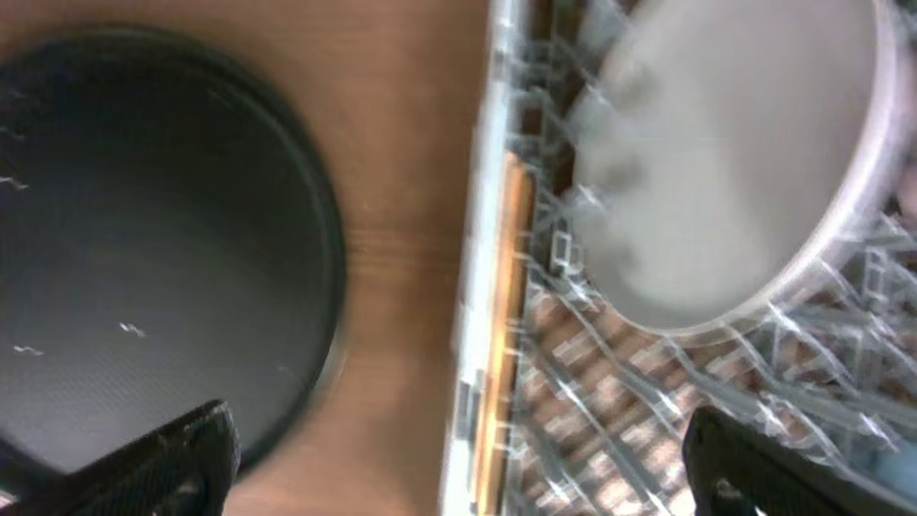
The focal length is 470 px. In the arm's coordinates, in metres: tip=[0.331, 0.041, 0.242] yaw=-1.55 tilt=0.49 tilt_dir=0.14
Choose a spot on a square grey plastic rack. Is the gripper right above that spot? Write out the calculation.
Square grey plastic rack: pixel (810, 377)
Spot straight below the gripper: (473, 339)
Error right in the picture ≈ 0.231 m
Error up in the picture ≈ -0.035 m
Picture right, in the arm's axes = (cos(yaw), sin(yaw)) = (cos(-1.55), sin(-1.55)) = (0.021, -1.000)
Picture up, in the arm's axes = (-sin(yaw), cos(yaw)) = (1.000, 0.021)
Move = error right * picture right + error up * picture up = 0.231 * (0.021, -1.000) + (-0.035) * (1.000, 0.021) = (-0.030, -0.232) m
Goal = tip + move = (0.331, 0.041) + (-0.030, -0.232) = (0.301, -0.191) m
Distance to move = sqrt((-0.030)^2 + (-0.232)^2) = 0.234 m
Lined up (within 0.02 m)? 0.234 >= 0.02, so no
